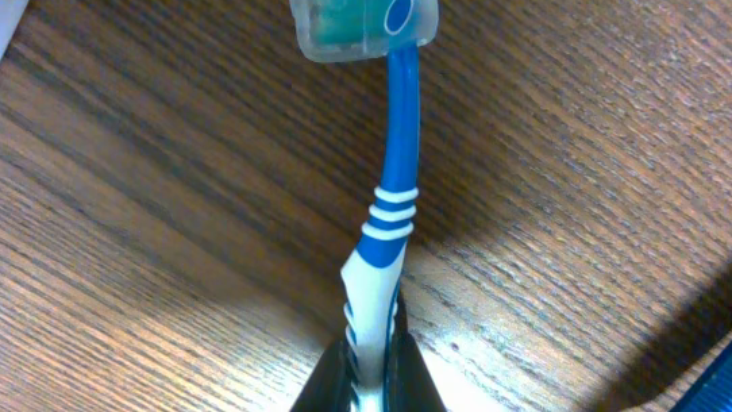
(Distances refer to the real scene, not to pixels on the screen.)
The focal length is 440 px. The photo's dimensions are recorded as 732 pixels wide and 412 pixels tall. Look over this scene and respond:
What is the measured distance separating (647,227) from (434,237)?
46 millimetres

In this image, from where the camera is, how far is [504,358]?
10.0 centimetres

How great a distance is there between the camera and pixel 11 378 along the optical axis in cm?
9.8

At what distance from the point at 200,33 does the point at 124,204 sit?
3.9 centimetres

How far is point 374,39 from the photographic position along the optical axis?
74mm

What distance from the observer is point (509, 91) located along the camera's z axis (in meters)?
0.088

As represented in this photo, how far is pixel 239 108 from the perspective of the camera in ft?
0.286

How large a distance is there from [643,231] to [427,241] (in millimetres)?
46

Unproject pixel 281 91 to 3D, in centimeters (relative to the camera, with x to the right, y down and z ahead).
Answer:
(-1.7, -2.3, 8.6)

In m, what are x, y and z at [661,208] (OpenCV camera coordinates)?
(0.062, 0.001, 0.094)

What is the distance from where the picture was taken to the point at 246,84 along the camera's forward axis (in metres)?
0.086

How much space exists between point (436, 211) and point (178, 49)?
61 millimetres

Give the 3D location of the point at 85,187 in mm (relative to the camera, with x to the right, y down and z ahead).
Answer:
(-59, -4, 89)

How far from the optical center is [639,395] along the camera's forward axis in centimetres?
10.3

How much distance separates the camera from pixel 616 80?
8.8 cm

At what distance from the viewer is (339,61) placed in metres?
0.078

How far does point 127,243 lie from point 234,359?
35 millimetres
